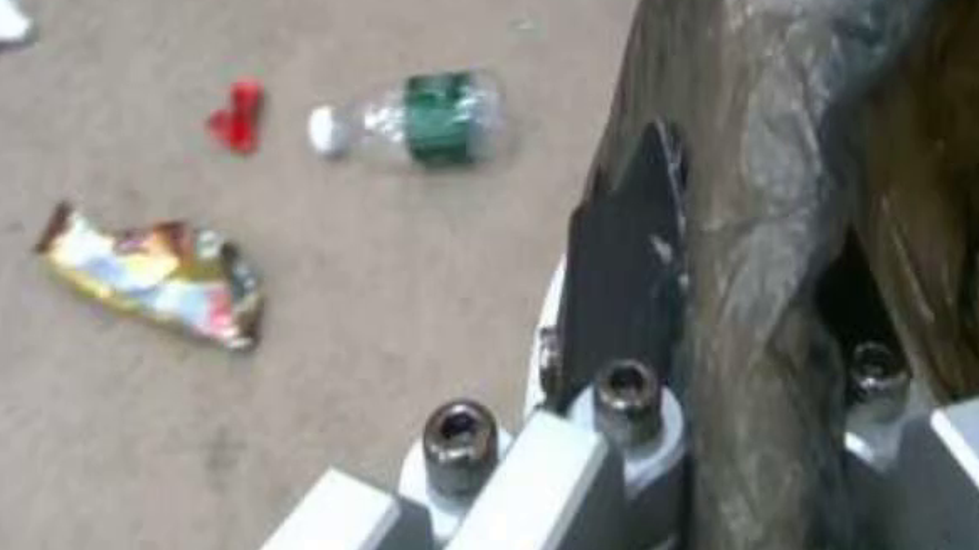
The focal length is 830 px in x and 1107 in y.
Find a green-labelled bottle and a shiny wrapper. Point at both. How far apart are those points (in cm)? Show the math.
Green-labelled bottle: pixel (426, 120), depth ≈ 68.3 cm
Shiny wrapper: pixel (153, 271), depth ≈ 65.4 cm
Offset in the image plane ≈ 22.9 cm
Depth offset = 68.3 − 65.4 = 2.9 cm
Total distance = √(offset in the image plane² + depth offset²) = √(22.9² + 2.9²) = 23.1 cm
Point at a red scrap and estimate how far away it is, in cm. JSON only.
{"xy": [236, 115], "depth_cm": 76.0}
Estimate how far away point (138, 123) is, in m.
0.77
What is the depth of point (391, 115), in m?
0.73
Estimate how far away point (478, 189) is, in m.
0.71
